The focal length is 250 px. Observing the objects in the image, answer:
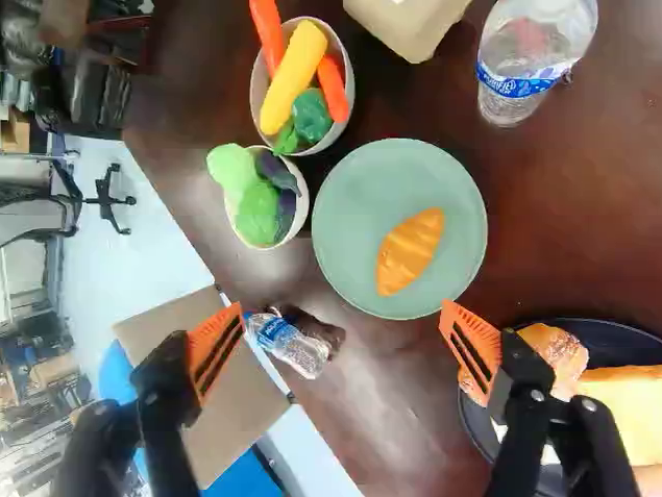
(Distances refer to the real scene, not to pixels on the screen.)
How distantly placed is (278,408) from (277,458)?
148.5cm

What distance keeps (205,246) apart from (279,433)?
5.709 feet

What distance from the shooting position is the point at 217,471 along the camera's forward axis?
615 mm

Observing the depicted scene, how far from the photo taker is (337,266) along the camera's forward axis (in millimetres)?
415

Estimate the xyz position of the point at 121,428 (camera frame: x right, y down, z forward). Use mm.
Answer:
(-88, 76, 104)

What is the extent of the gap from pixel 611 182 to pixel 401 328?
0.978ft

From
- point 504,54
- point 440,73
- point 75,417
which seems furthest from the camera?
point 75,417

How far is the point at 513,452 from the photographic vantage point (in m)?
0.08

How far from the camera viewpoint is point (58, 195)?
6.273 ft

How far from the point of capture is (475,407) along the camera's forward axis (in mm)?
329

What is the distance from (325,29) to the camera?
336 millimetres

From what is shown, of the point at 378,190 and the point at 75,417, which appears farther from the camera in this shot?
the point at 75,417

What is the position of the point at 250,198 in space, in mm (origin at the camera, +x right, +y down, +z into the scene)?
(-120, -75, 390)

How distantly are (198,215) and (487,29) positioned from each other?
0.59m

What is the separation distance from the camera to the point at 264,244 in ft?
1.41

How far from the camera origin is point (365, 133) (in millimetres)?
374

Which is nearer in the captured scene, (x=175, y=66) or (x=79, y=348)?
(x=175, y=66)

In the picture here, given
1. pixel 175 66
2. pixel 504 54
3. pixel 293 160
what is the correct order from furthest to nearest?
1. pixel 175 66
2. pixel 293 160
3. pixel 504 54

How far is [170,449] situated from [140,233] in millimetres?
2701

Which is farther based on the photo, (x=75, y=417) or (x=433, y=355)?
(x=75, y=417)

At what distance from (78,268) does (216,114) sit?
13.400 ft

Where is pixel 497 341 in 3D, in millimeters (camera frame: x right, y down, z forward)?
(89, 50, 128)

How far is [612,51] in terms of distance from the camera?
231 mm
